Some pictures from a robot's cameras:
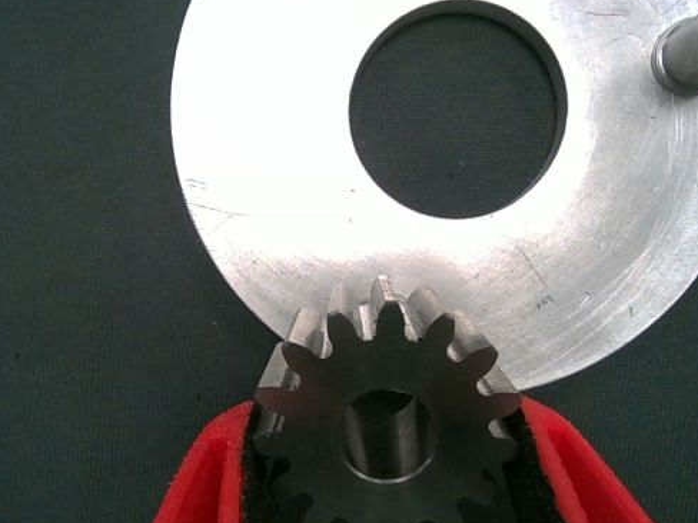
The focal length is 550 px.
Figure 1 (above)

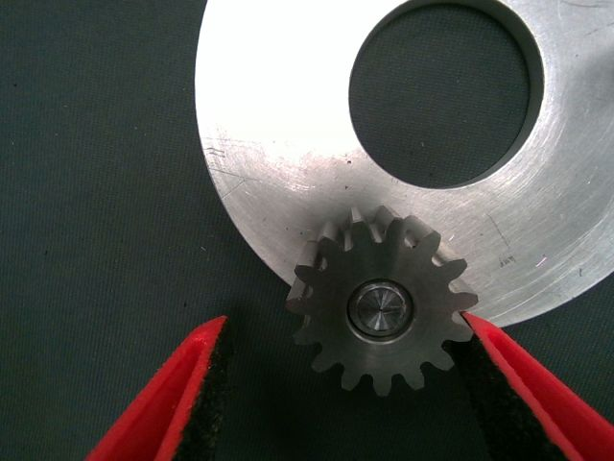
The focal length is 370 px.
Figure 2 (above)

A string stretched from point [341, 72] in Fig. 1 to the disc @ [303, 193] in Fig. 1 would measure three centimetres.
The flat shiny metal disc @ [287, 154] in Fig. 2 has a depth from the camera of eleven centimetres.
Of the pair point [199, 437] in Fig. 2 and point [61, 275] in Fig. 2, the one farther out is point [61, 275] in Fig. 2.
